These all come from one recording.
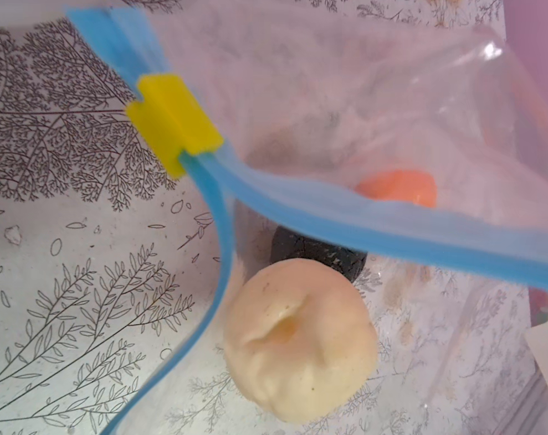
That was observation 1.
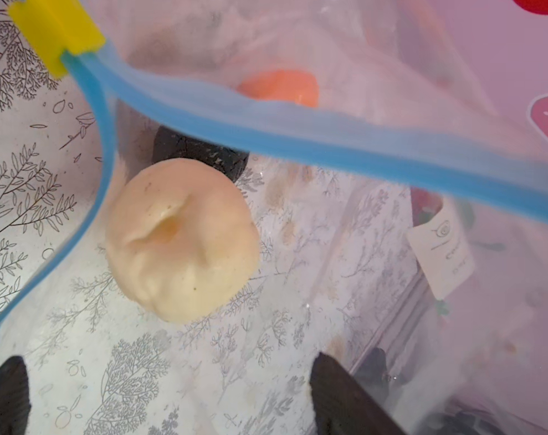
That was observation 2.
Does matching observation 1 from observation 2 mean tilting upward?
Yes.
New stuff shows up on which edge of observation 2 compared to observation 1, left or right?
Right.
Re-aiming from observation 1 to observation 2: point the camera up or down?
Down.
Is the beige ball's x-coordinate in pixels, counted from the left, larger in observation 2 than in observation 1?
No.
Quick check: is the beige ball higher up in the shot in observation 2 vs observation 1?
Yes.
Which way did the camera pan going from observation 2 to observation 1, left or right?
Left.
